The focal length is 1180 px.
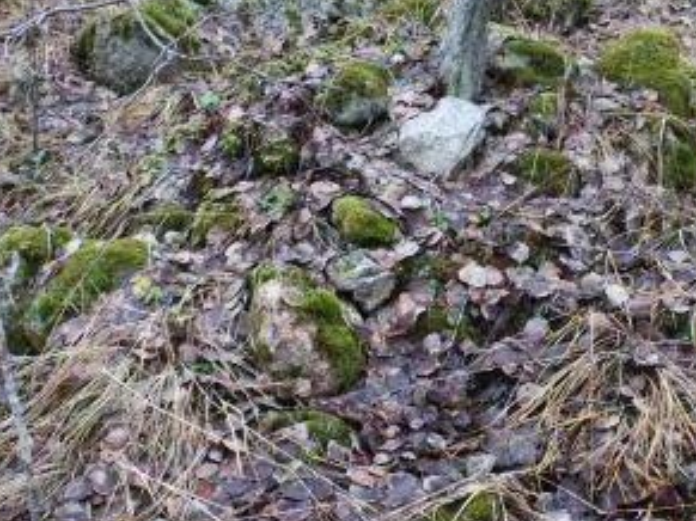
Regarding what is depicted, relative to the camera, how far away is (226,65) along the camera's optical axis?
5.96 meters

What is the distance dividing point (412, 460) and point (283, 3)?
3692mm

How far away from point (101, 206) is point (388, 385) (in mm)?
1680

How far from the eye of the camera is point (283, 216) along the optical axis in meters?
4.51

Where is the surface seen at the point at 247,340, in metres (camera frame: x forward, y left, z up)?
(4.12, 0.34, -0.27)

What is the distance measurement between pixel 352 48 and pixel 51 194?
1574 mm

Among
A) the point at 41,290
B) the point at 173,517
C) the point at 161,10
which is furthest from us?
the point at 161,10

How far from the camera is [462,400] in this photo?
392cm

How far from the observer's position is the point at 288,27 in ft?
21.7

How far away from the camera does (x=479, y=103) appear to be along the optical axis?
507 cm

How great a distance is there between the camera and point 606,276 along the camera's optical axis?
4.18 metres

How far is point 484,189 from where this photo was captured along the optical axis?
4.64 metres

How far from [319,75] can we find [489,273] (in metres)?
1.43

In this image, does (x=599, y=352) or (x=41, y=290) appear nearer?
(x=599, y=352)

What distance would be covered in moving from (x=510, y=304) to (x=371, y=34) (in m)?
2.31

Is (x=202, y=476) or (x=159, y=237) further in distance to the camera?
(x=159, y=237)

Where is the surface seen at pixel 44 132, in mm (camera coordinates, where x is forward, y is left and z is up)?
(6030, 1513, 646)

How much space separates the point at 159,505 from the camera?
3.66m

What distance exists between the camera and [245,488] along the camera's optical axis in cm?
370

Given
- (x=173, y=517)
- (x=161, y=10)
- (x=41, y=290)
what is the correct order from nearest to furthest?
(x=173, y=517) → (x=41, y=290) → (x=161, y=10)

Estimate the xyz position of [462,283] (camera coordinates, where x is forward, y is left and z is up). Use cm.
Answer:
(421, -41, -8)

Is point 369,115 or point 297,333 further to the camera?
point 369,115

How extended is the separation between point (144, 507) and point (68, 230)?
1539 millimetres
